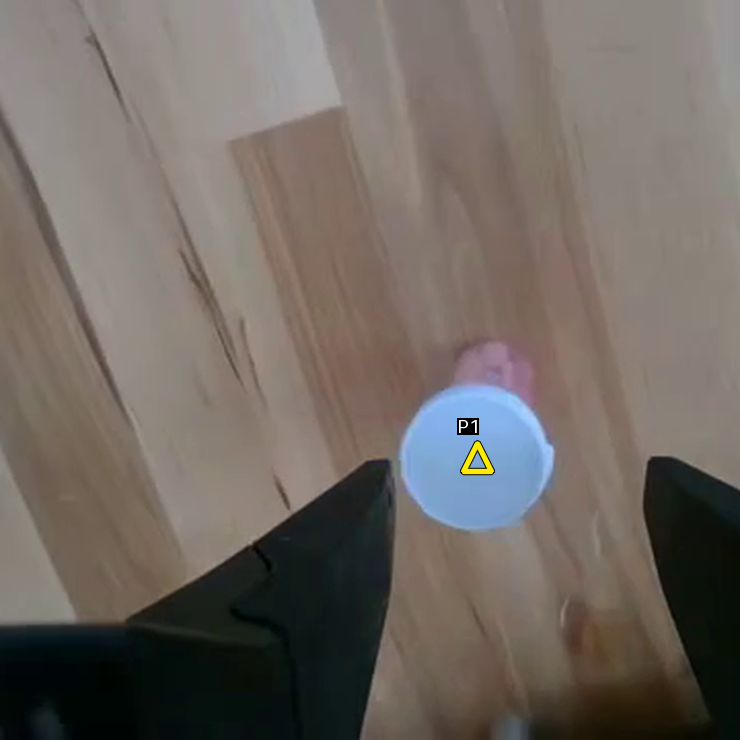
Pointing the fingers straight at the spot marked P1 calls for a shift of 1 centimeter left and 0 centimeters up.
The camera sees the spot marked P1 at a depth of 12 centimeters.
